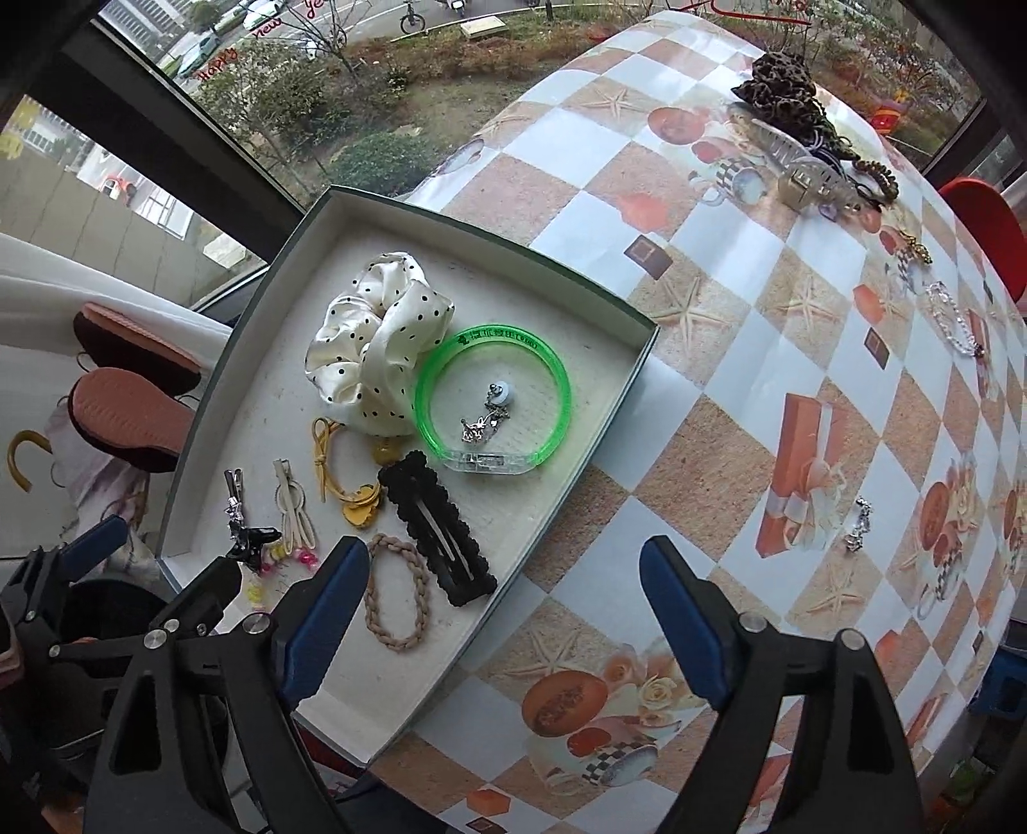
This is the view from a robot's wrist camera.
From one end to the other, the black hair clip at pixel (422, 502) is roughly 0.08 m.
